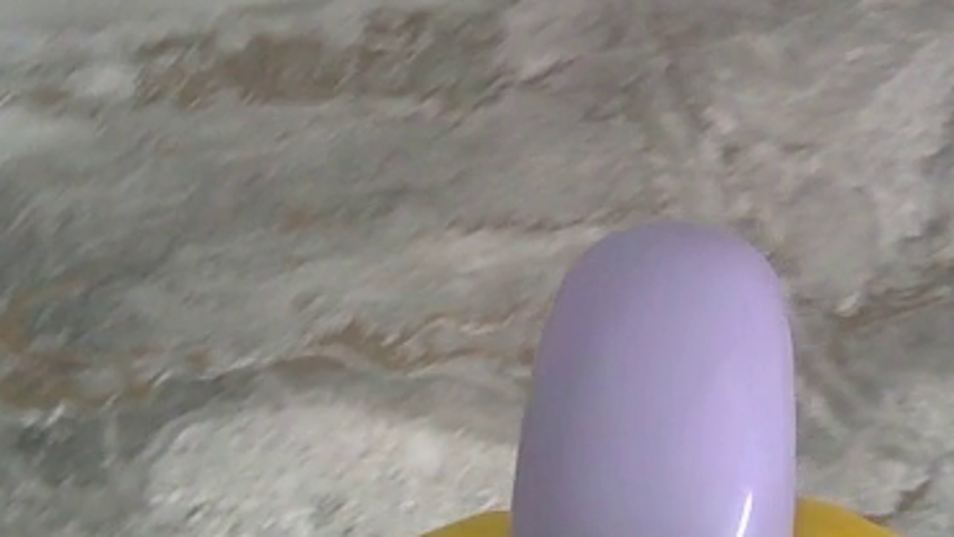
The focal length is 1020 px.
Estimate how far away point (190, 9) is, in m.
0.31
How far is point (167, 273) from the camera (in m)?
0.26
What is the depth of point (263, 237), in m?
0.28
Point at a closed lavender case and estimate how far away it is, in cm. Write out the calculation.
Position in the image: (654, 424)
Endpoints: (512, 510), (791, 526)
Span in pixels = √((791 − 512)² + (526 − 510)²) = 279 px
Actual span ≈ 1.9 cm
Distance = focal length × actual span / span in pixels = 1020 × 1.9 / 279 = 6.9 cm
